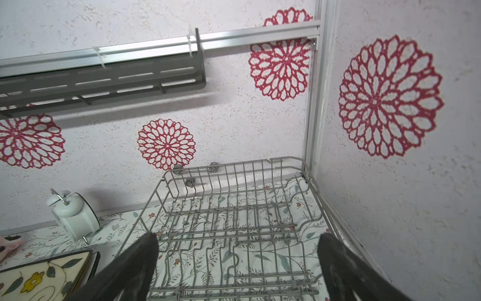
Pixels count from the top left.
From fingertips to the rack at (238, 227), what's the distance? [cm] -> 38 centimetres
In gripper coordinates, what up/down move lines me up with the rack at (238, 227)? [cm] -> down 29 centimetres
